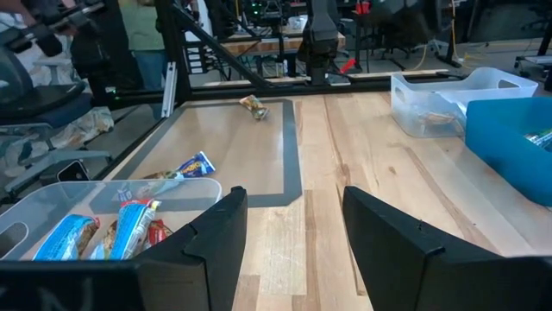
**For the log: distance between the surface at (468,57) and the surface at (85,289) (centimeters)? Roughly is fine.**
561 centimeters

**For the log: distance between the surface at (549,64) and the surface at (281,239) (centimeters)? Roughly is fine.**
467 centimeters

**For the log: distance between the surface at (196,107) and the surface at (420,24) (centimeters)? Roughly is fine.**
53 centimeters

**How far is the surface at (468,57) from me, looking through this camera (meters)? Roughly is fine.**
4.42 meters

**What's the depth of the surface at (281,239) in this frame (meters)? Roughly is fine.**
0.31 meters

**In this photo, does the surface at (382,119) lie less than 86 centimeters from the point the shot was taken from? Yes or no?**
yes

